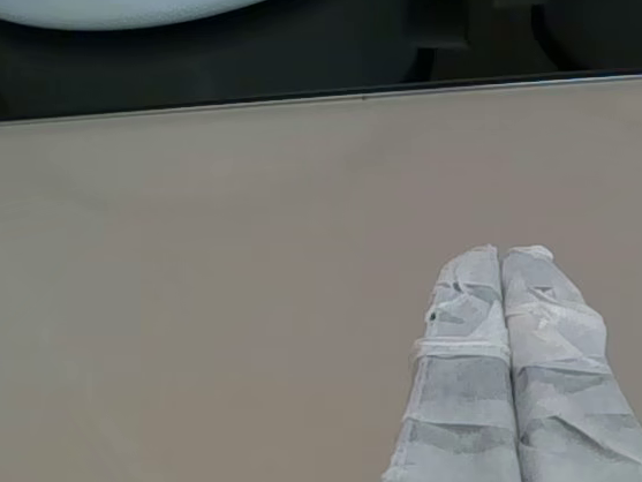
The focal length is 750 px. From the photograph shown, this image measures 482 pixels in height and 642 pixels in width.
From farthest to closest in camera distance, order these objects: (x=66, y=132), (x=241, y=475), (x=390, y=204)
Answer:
(x=66, y=132)
(x=390, y=204)
(x=241, y=475)

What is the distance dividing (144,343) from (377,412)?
96mm

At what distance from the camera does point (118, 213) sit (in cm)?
34.9

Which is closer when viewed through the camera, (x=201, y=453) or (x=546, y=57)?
(x=201, y=453)

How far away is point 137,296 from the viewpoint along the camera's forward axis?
0.311 meters

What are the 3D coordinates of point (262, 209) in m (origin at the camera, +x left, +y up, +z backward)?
(0.024, 0.013, -0.336)

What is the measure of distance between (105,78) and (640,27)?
0.941 ft

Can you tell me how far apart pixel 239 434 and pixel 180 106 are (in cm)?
20.1

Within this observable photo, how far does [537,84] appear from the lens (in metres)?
0.368

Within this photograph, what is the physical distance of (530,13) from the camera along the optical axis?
415mm

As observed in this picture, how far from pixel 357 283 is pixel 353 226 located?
3.3 centimetres

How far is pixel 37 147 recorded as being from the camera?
39.6cm

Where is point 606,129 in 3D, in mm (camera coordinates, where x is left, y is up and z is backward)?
(-132, 52, -337)

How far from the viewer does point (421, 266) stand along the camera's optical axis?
0.967 ft

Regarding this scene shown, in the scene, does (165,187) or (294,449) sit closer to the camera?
(294,449)

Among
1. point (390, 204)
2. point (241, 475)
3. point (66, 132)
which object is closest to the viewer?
point (241, 475)

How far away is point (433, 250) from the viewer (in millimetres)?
300

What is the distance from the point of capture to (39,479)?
259 millimetres

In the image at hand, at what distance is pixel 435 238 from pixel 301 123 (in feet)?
0.341

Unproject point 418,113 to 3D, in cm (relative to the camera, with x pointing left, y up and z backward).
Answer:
(-4.9, 6.1, -36.6)

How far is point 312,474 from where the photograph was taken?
0.784 ft

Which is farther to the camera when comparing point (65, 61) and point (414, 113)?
point (65, 61)

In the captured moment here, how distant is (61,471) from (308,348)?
3.61 inches
